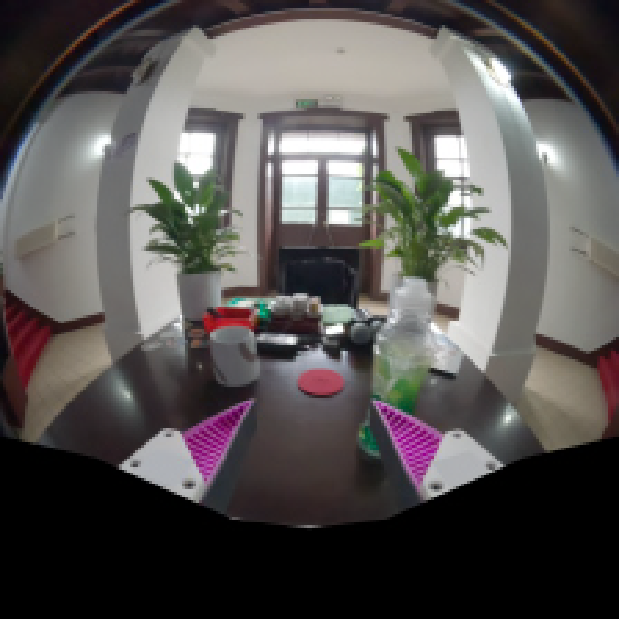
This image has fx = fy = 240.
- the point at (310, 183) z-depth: 327.3 centimeters
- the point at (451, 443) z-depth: 8.0 centimeters
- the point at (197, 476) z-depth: 6.2 centimeters
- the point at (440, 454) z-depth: 7.4 centimeters
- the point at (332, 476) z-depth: 26.6 centimeters
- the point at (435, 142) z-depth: 254.5 centimeters
